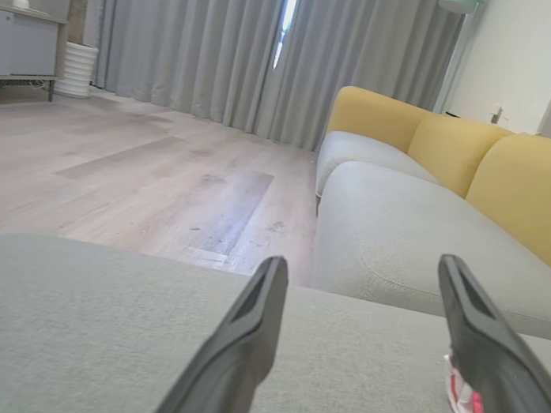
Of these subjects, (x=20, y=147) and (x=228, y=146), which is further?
(x=228, y=146)

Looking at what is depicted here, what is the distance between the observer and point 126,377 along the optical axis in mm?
259

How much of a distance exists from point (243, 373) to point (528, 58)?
2465 mm

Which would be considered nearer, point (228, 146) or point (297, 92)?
point (228, 146)

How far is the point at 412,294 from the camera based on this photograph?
58.2cm

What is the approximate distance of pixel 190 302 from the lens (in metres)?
0.36

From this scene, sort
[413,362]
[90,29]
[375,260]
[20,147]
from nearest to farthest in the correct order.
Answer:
1. [413,362]
2. [375,260]
3. [20,147]
4. [90,29]

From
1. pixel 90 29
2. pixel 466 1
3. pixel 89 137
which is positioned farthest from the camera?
pixel 90 29

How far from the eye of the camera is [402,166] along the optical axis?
1.78 m

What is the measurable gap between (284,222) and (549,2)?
183.7cm

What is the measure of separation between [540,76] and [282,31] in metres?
2.30

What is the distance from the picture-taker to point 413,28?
333.2 centimetres

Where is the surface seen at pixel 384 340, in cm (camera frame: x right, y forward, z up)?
(10.2, 34.8, -12.8)

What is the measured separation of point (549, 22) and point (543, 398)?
8.047ft

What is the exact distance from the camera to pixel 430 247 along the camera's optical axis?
705 millimetres

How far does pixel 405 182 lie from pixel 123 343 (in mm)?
1183

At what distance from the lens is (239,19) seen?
3523 mm

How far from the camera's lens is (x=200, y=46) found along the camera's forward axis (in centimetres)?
362.8

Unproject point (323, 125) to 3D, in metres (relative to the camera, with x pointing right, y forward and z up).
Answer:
(0.451, 3.645, 0.751)

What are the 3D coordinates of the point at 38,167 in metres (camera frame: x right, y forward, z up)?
(-0.870, 1.644, 0.139)

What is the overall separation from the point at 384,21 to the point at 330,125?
4.054 ft

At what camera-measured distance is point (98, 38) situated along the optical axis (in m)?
3.68

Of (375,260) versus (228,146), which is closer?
(375,260)
